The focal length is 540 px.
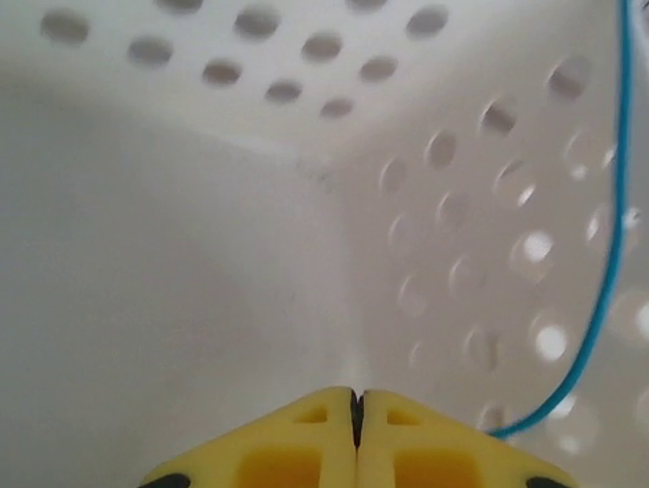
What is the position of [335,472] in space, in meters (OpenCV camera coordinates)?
(0.001, 0.027, 0.066)

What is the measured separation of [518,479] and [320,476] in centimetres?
2.4

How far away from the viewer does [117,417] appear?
0.310 ft

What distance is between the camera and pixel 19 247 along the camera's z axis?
0.093m

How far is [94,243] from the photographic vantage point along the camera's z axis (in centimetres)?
10.0

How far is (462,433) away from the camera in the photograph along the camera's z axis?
7.5 centimetres

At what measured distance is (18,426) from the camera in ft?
0.281

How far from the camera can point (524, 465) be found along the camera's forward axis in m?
0.067

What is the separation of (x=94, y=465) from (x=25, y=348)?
0.022 metres

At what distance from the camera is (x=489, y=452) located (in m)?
0.070

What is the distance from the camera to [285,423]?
0.260 ft

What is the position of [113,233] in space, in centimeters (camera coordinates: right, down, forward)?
(-3.9, -0.2, 10.4)

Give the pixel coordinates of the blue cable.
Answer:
(616, 230)

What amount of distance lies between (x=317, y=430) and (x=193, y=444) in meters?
0.036
